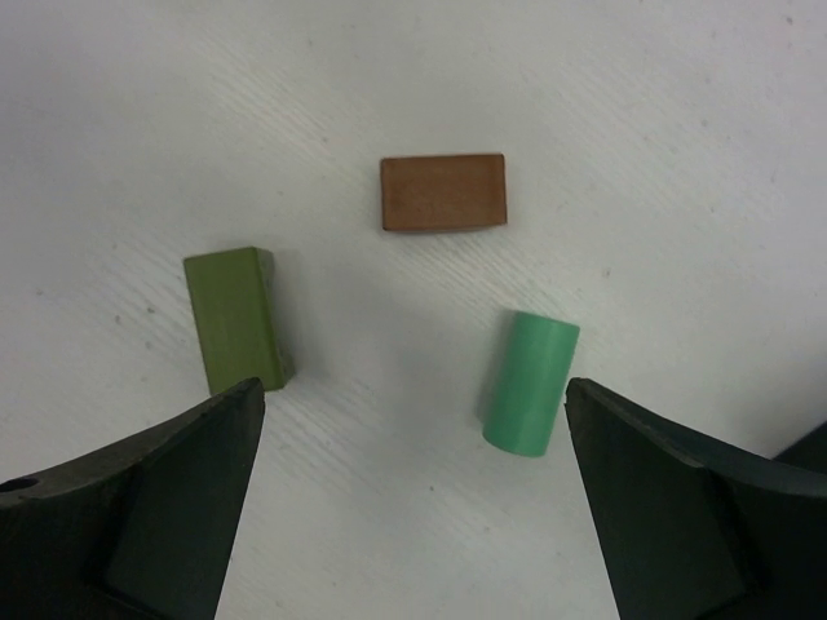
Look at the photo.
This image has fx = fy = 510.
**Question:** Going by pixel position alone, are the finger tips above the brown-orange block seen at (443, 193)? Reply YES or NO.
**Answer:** NO

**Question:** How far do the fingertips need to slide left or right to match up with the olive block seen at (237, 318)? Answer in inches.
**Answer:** left 2.8 inches

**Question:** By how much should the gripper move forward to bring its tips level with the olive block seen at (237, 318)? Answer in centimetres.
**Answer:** approx. 4.4 centimetres

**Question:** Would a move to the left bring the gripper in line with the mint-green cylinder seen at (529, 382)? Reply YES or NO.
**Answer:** NO

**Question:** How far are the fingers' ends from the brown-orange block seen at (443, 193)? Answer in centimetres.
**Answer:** approx. 8.7 centimetres

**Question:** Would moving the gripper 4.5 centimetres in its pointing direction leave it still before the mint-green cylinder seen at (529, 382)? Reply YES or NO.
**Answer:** NO

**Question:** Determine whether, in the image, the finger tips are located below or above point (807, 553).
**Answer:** above

